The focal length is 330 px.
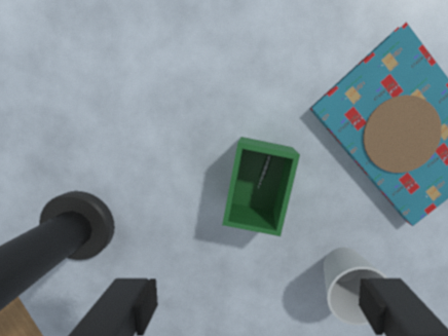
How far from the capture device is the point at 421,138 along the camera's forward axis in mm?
372

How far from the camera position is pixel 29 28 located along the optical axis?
1.381 feet

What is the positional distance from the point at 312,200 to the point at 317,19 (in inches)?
8.35

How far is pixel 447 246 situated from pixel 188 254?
34.6 centimetres

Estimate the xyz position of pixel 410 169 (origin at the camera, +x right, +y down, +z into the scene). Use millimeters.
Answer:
(219, 1, 378)

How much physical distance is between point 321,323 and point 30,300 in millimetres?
415

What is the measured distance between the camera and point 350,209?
16.49 inches

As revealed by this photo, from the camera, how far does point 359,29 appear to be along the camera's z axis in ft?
1.26

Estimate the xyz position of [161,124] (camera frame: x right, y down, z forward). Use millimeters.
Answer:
(-77, -52, 424)

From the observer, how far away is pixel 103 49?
0.42 meters

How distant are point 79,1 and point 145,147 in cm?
17.6

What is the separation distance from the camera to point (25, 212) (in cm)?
46.0

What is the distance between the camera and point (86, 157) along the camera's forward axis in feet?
1.44

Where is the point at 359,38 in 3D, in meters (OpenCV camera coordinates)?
(0.155, -0.148, 0.386)

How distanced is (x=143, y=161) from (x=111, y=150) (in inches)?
1.63

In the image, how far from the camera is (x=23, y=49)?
0.42m

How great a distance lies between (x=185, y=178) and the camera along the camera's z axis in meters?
0.43
